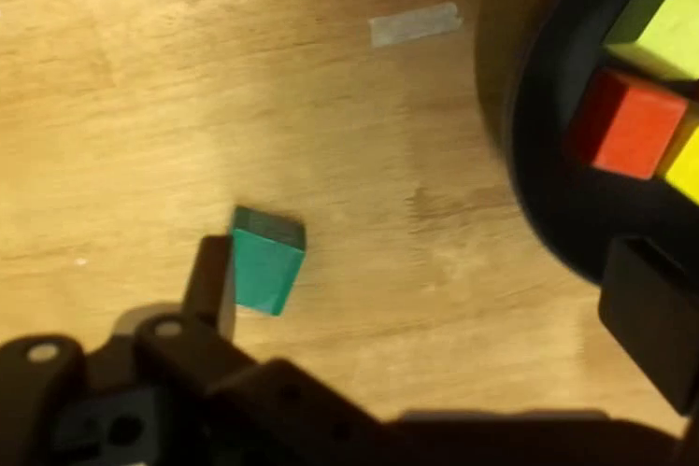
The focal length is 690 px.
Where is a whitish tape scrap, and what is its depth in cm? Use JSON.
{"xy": [426, 21], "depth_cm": 31.3}
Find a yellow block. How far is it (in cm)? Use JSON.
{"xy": [671, 31], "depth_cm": 28.1}
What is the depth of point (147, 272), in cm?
36.4
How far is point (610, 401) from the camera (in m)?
0.40
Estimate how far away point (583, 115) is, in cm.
31.7
